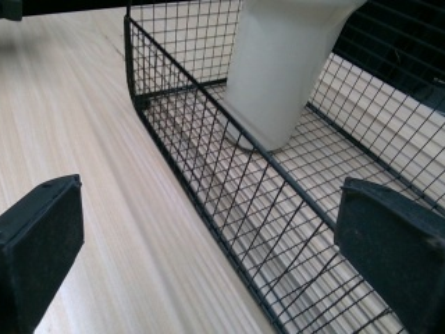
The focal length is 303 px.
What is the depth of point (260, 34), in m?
0.230
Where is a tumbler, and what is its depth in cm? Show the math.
Position in the image: (288, 63)
Endpoints: (237, 32), (317, 76)
Size in the image = √((317 - 237)² + (76 - 32)²) = 91 px
Real size ≈ 7.7 cm
Depth = focal length · real size / size in the image = 303 · 7.7 / 91 = 25.6 cm
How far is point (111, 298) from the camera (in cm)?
20.2
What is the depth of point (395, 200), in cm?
7.6
